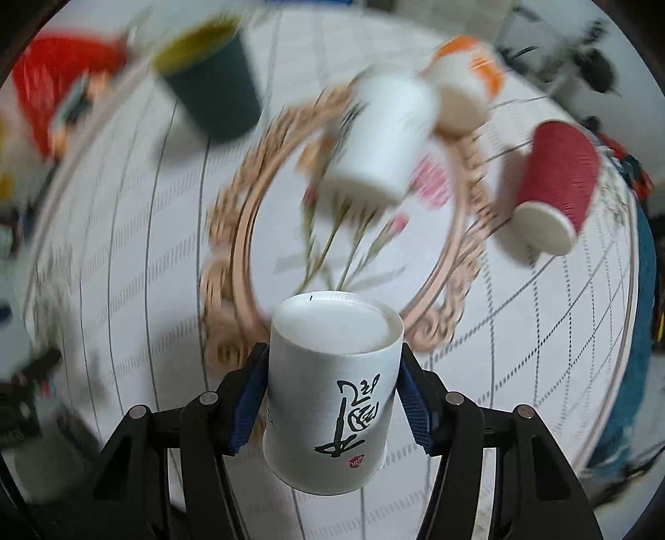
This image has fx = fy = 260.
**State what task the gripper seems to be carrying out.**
The gripper seems to be picking up or placing a cup on a round table.

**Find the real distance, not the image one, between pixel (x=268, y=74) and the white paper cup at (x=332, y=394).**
roughly 37.9 cm

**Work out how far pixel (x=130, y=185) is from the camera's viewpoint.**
roughly 23.9 cm

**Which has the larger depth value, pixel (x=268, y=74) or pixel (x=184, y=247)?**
pixel (x=268, y=74)

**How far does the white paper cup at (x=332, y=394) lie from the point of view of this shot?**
roughly 8.3 cm

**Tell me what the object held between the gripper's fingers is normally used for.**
It is normally used for holding drinks.

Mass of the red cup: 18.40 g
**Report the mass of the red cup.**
The red cup has a mass of 18.40 g.

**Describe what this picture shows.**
A black two-fingered gripper holds a white cup with black writing over a round, patterned table where a dark green cup, a red cup and other cups are lying or standing.

